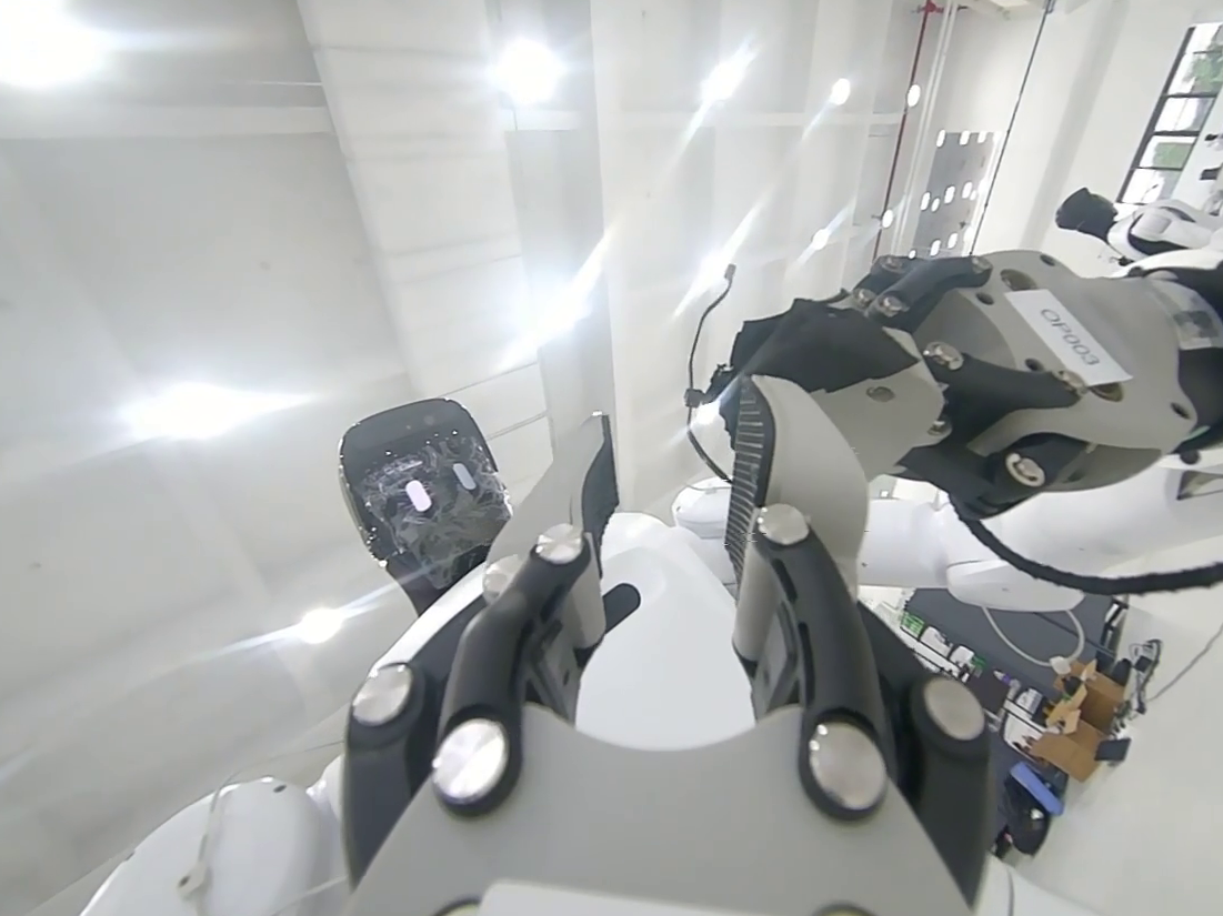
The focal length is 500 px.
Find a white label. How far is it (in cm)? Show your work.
Location: (1071, 341)
Edge pixels: (1020, 291), (1110, 383)
Size in the image = sqrt((1110 - 1020)^2 + (383 - 291)^2) = 129 px
Real size: about 3.4 cm
Depth = focal length * real size / size in the image = 500 * 3.4 / 129 = 13.2 cm
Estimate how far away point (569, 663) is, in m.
0.081
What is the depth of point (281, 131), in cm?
386.6
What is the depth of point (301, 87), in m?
3.919
